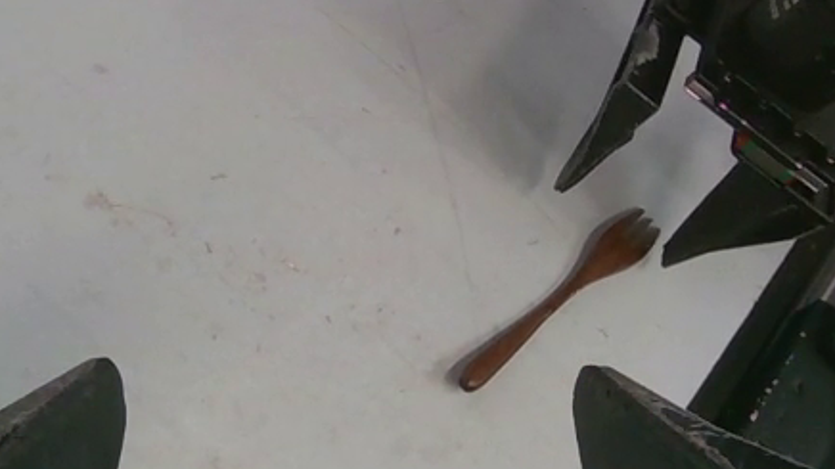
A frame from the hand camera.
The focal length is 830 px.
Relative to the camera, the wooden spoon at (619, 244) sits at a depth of 0.438 metres.
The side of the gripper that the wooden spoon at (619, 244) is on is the right.
